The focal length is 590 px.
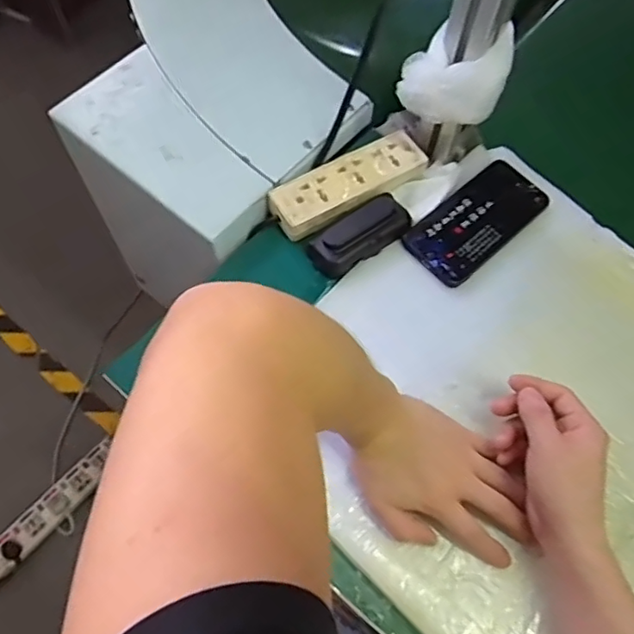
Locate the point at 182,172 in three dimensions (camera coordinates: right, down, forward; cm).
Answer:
(-13.8, -14.8, 60.8)

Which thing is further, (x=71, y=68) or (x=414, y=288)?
(x=71, y=68)

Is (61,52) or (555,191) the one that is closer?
(555,191)

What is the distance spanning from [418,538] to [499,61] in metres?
0.424

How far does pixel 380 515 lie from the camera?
1.562 ft

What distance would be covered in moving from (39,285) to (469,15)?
140.2 centimetres

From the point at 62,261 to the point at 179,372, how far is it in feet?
4.921

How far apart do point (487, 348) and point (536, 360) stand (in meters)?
0.046

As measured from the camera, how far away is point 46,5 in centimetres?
175.8

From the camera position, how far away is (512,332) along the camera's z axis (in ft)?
1.888

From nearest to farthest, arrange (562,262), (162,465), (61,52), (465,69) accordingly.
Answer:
(162,465)
(465,69)
(562,262)
(61,52)

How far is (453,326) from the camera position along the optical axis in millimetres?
594

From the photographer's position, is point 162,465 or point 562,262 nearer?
point 162,465

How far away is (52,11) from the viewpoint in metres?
1.756

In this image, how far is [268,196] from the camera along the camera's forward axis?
60.6 centimetres

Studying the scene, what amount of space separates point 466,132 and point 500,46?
4.32 inches

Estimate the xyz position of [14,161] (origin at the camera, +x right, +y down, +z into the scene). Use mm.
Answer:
(-1108, -569, 2168)

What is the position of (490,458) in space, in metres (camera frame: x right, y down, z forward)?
(0.144, 0.118, 0.492)

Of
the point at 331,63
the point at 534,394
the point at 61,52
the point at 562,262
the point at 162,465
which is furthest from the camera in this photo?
the point at 61,52

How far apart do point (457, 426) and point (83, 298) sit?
133.4 cm

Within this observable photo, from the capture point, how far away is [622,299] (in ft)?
1.894

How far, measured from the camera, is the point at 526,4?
3.465 feet

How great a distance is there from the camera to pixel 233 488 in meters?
0.193
